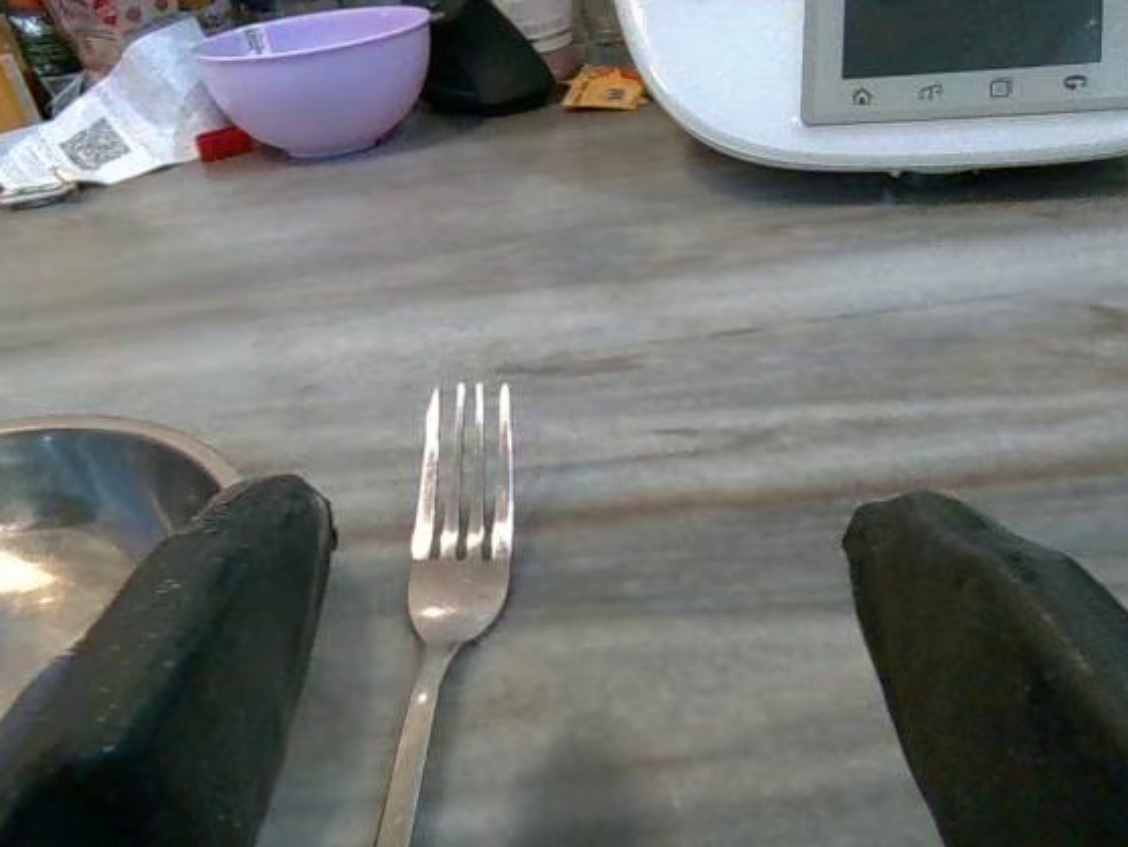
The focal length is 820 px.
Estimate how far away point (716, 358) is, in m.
0.255
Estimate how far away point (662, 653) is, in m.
0.167
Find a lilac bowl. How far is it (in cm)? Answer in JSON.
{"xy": [316, 85], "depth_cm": 44.6}
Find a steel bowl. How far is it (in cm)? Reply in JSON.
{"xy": [3, 534], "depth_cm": 19.5}
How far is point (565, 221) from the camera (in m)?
0.366
